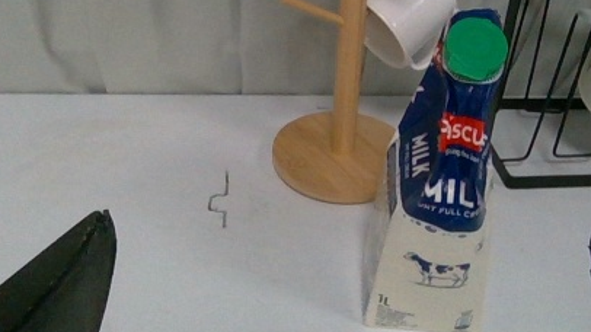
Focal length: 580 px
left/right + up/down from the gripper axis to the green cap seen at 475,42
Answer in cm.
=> 8.0 centimetres to the right / 4.7 centimetres down
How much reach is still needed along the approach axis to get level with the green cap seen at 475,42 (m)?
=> 0.174 metres
